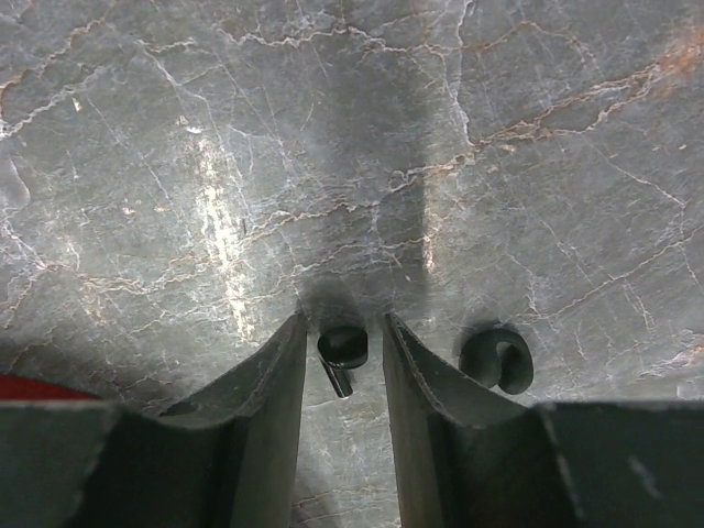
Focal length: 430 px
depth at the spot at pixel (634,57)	118 millimetres
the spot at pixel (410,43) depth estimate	117 millimetres
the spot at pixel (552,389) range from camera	163 millimetres
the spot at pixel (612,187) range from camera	132 millimetres
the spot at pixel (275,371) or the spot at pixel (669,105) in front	the spot at pixel (275,371)
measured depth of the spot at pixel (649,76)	120 millimetres
